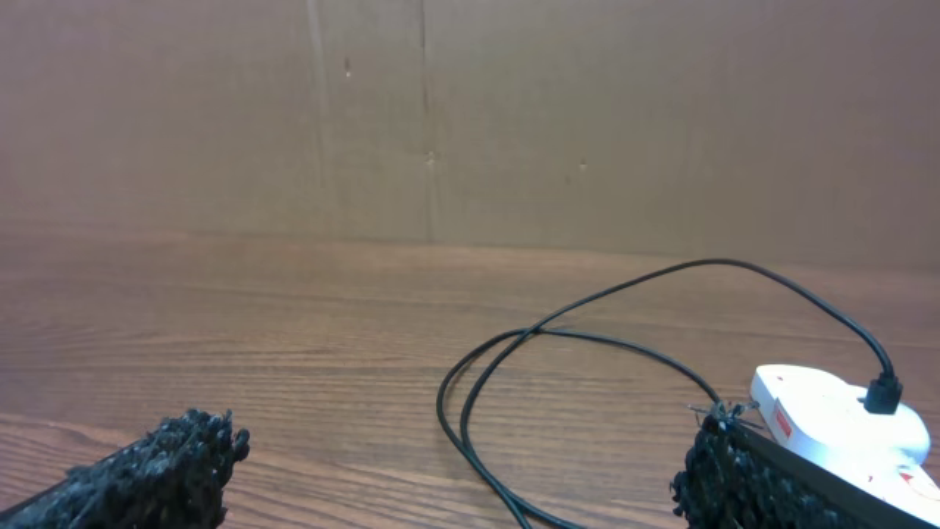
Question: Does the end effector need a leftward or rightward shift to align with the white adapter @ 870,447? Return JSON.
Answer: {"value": "right"}

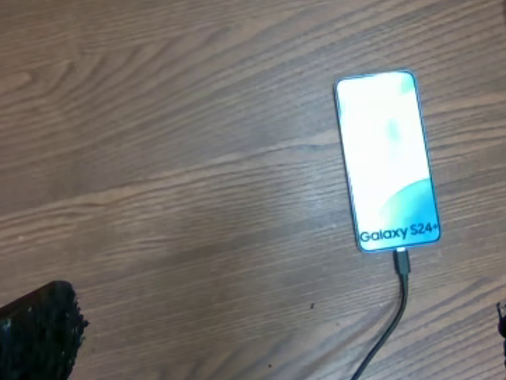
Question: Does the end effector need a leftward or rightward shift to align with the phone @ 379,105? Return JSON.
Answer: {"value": "right"}

